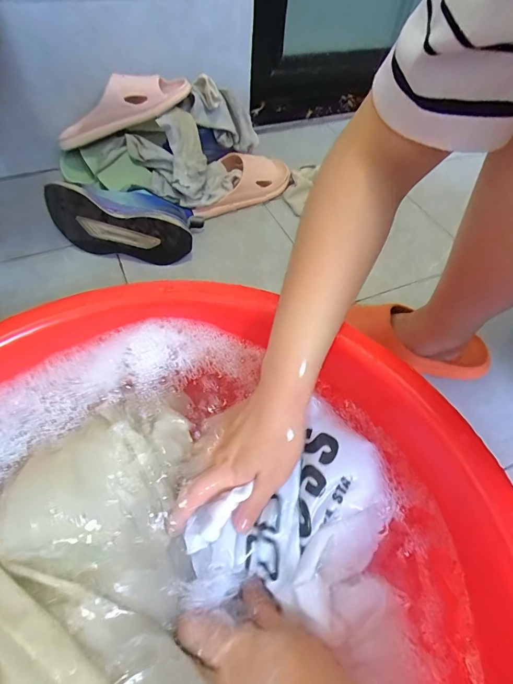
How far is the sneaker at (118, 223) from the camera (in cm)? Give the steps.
Edge pixels: (48, 211), (191, 235)
Actual span across the view ~ 24.9 cm
Span in pixels = sqrt((191 - 48)**2 + (235 - 211)**2) = 145 px
Focal length ~ 360 px
Distance from the camera = focal length * actual span / span in pixels = 360 * 24.9 / 145 = 61.8 cm
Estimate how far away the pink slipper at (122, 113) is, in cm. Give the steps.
Edge pixels: (59, 136), (191, 85)
Actual span across the view ~ 25.9 cm
Span in pixels = sqrt((191 - 59)**2 + (136 - 85)**2) = 142 px
Distance from the camera = focal length * actual span / span in pixels = 360 * 25.9 / 142 = 65.7 cm
